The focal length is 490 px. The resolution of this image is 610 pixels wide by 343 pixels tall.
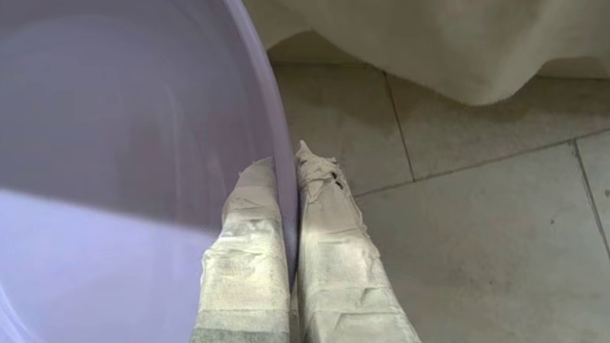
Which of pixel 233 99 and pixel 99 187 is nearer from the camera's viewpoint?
pixel 233 99

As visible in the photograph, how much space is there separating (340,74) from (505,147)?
0.23 meters

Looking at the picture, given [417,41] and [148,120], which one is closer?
[148,120]

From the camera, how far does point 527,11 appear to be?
0.29m

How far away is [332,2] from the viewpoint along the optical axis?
1.033 feet

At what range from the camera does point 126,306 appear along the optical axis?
0.560 feet

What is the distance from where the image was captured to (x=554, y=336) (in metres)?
0.61

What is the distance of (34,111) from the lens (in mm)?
178

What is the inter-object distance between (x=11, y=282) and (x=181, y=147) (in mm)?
99

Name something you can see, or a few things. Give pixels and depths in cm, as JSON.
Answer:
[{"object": "tiled floor", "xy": [519, 262], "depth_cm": 62.9}]

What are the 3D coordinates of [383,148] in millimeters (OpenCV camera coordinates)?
(104, -31, 687)

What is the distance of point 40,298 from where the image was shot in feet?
0.59

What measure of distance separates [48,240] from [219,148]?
0.09 m

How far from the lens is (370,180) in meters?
0.69

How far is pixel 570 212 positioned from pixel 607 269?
0.248 ft

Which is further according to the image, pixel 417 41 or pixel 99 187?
pixel 417 41

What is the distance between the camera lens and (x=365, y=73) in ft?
2.28

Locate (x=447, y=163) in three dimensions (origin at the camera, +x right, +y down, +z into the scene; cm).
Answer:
(18.2, -0.9, 66.0)
